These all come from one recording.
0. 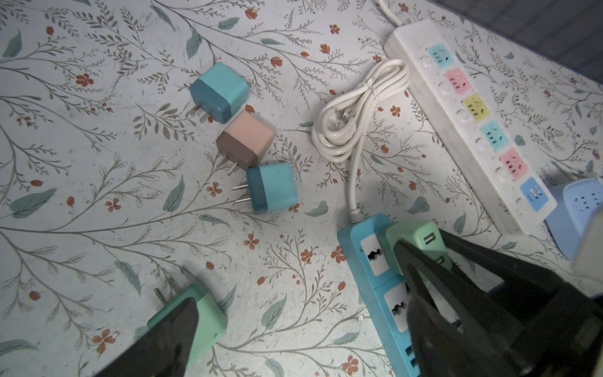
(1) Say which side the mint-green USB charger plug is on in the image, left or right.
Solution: Right
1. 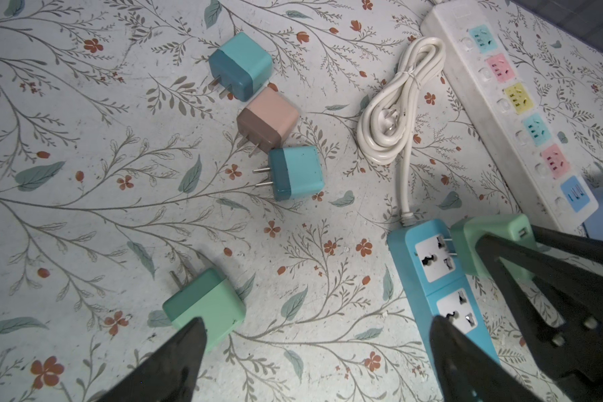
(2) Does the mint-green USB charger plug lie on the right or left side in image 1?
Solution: Right
